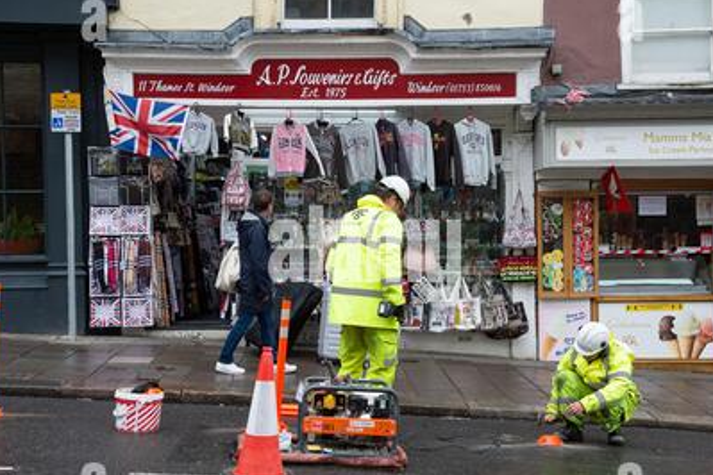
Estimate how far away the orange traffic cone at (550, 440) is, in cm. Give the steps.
Opposite edges: (536, 440), (563, 440)
Actual size ≈ 20.8 cm
Size in the image = 563 - 536 = 27 px
Focal length ≈ 970 px
Depth = focal length · actual size / size in the image = 970 · 20.8 / 27 = 747.3 cm
